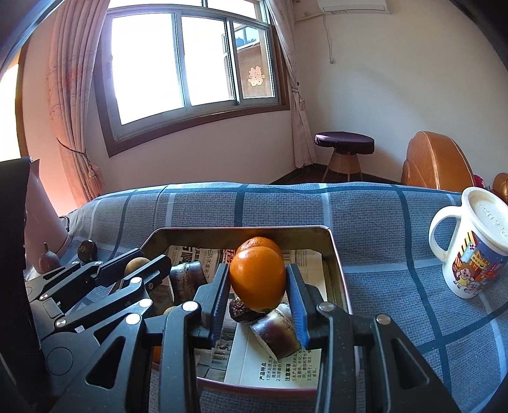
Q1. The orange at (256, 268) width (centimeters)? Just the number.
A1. 3.1

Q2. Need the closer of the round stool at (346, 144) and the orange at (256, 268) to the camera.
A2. orange

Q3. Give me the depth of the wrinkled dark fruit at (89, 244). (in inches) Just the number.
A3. 9.4

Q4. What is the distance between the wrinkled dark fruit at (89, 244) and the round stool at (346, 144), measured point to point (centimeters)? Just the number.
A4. 181.7

